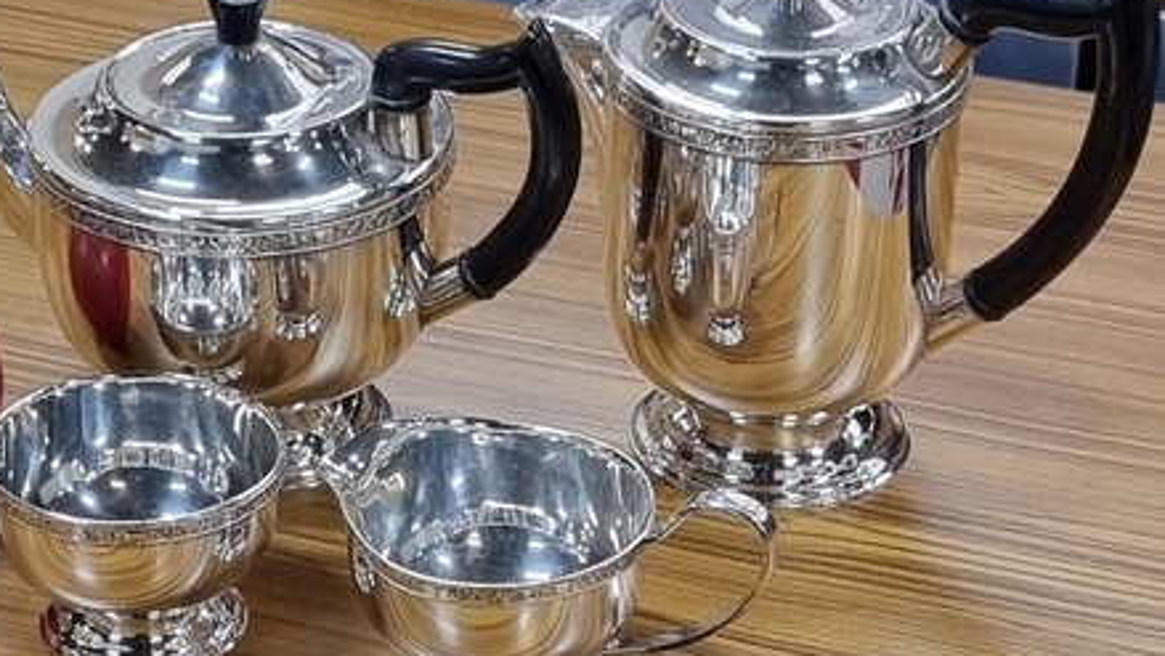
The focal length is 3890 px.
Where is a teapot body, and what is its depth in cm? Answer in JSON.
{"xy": [248, 306], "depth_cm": 150.2}
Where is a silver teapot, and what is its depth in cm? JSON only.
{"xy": [261, 200], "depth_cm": 148.3}
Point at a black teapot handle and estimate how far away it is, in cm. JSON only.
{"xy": [1107, 118], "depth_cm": 147.4}
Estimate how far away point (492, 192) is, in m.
1.780
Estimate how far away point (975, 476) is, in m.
1.579
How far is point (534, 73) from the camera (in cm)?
149.5
